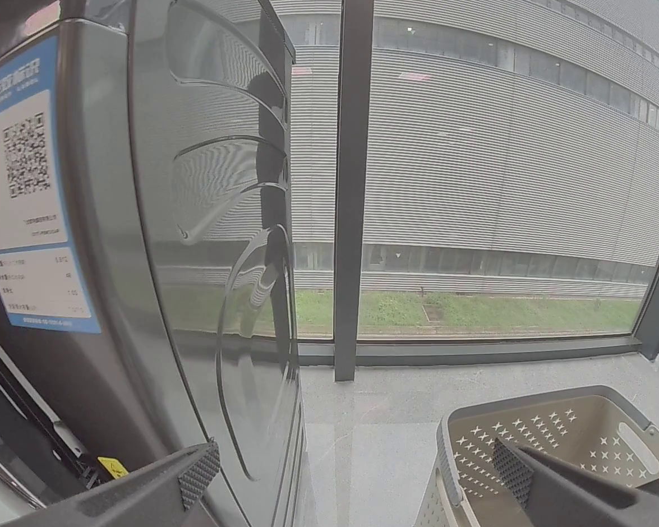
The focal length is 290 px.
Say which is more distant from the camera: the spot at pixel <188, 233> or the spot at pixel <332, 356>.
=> The spot at pixel <332, 356>.
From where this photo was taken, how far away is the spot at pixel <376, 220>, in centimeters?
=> 87.8 centimetres.
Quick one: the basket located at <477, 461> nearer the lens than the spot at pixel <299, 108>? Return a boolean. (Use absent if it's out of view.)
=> True
